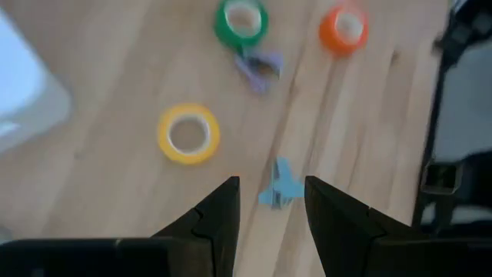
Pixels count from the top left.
Q1. To switch this shot from landscape to portrait, suppose you rotate it a quarter turn to the left, counterclockwise. Would the yellow roll at 188,134 then sit above or below the small blue staple remover at 277,185?
A1. below

Q2. If you index the photo as a matrix with rows counted from the top, does the green roll at 241,22 sit in a later row than the yellow roll at 188,134?
A2. no

Q3. With x increasing rightward in the image, would sorting the list [the small blue staple remover at 277,185, the yellow roll at 188,134] by descending x leave it unchanged?
A3. yes

